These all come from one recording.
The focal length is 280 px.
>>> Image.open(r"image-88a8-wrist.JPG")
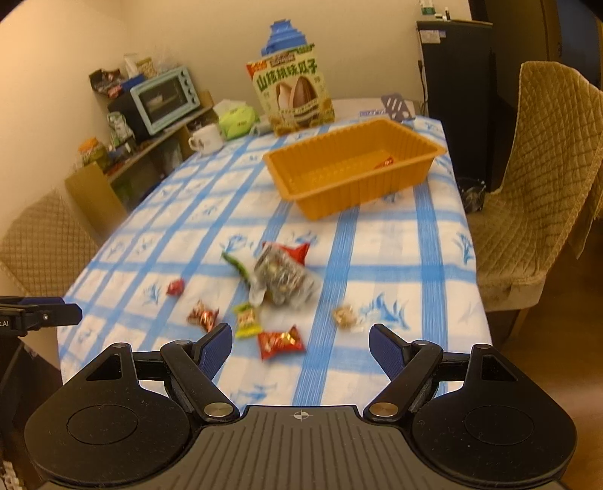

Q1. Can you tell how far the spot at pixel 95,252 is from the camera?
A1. 42.1 inches.

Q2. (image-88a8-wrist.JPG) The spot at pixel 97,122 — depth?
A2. 44.9 inches.

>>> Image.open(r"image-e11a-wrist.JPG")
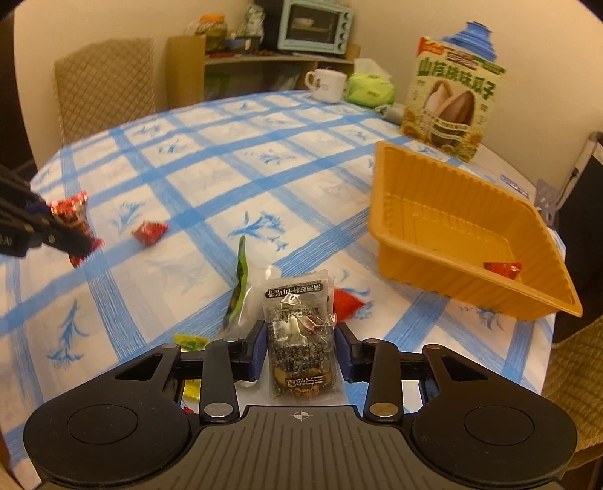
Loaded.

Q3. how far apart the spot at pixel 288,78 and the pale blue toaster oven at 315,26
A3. 13.2 inches.

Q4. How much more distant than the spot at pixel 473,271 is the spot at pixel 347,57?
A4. 42.4 inches.

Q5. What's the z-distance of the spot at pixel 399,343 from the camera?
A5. 8.8 inches.

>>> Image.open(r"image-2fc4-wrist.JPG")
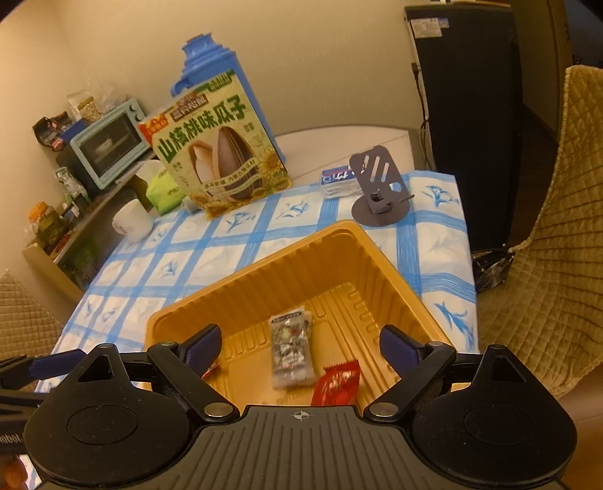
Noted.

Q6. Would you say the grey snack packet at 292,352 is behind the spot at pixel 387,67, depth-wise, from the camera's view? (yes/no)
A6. No.

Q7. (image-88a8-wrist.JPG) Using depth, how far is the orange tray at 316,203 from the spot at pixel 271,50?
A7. 24.6 inches.

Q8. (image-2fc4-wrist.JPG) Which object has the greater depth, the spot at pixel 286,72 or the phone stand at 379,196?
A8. The spot at pixel 286,72.

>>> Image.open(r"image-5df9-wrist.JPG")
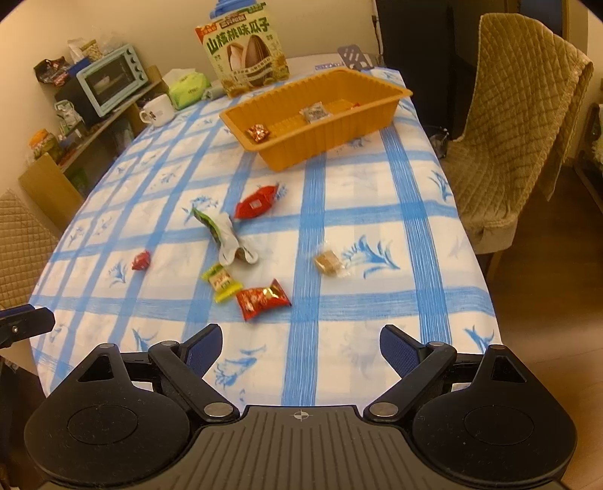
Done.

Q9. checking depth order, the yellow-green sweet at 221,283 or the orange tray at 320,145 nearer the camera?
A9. The yellow-green sweet.

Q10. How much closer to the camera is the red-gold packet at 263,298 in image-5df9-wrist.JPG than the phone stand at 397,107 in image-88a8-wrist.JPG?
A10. 12.7 inches.

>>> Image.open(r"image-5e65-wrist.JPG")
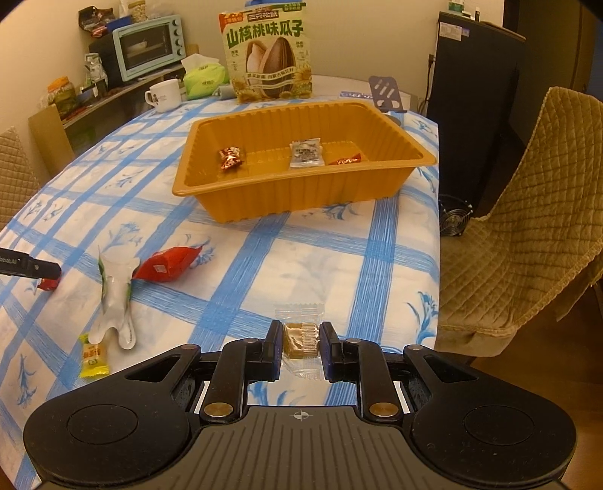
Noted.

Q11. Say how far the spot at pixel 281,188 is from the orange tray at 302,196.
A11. 1.1 inches.

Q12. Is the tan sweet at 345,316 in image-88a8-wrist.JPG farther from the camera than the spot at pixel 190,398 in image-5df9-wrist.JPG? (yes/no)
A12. Yes.

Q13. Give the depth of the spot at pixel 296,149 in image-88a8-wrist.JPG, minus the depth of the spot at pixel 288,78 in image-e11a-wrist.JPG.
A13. -27.7 inches.

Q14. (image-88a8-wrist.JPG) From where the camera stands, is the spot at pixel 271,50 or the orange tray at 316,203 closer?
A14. The orange tray at 316,203.

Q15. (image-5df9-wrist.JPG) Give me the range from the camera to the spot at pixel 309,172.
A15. 15.3 inches.

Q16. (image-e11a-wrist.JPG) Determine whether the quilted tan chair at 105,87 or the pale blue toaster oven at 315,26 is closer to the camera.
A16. The quilted tan chair.

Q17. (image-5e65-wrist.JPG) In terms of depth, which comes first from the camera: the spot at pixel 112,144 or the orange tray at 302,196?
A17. The orange tray at 302,196.

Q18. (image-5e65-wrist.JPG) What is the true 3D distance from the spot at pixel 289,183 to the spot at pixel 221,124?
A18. 8.0 inches.

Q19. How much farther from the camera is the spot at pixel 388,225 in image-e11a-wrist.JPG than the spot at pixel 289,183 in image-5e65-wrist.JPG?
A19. 2.4 inches.

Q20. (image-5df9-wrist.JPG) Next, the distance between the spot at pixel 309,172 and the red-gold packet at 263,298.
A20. 8.2 inches.

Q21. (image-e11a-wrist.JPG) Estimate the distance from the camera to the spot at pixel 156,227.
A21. 10.1 inches.

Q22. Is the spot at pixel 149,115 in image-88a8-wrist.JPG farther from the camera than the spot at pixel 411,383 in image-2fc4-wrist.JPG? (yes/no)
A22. Yes.

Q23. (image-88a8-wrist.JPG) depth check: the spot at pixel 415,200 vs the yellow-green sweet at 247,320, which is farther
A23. The spot at pixel 415,200.

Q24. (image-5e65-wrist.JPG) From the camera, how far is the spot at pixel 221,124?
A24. 15.0 inches.

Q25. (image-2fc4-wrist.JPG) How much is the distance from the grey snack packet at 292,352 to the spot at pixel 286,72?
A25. 41.9 inches.

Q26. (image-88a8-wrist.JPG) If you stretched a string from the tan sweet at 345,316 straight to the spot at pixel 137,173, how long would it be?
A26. 67.9 inches.

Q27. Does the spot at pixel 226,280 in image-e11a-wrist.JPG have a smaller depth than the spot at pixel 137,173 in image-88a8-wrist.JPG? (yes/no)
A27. Yes.

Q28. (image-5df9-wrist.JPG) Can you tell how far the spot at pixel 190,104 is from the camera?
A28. 30.8 inches.

